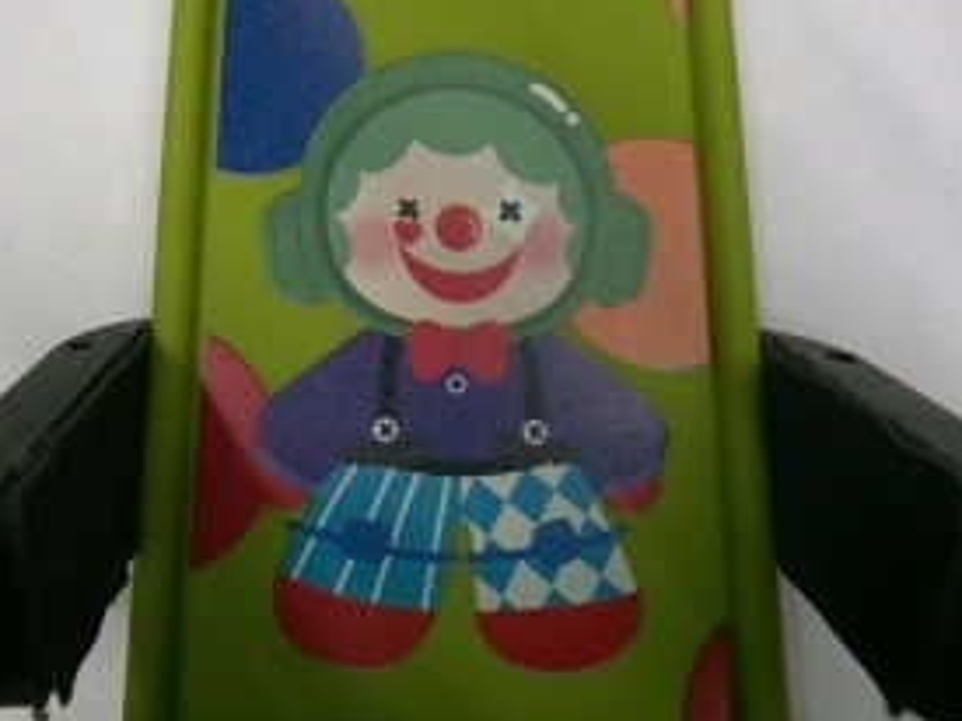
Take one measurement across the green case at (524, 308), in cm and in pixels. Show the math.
True span ≈ 6.6 cm
Edge pixels: (155, 308), (753, 308)
Span in pixels = 753 - 155 = 598 px
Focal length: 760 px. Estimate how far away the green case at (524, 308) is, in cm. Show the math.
Depth = focal length · true span / span in pixels = 760 · 6.6 / 598 = 8.4 cm
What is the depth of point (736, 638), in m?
0.077
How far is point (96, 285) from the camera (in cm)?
10.9
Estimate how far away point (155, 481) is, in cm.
8.0
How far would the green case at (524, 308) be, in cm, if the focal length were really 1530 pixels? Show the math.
Depth = focal length · true span / span in pixels = 1530 · 6.6 / 598 = 16.9 cm
